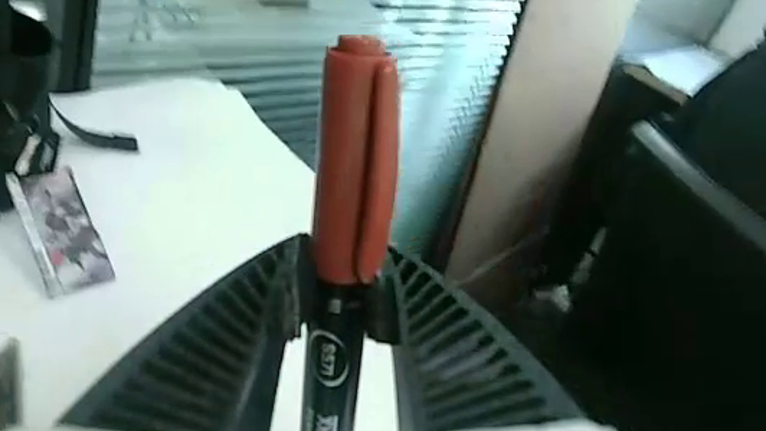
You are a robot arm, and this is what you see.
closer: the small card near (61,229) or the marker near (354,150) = The marker.
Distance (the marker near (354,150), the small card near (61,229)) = 0.376 meters.
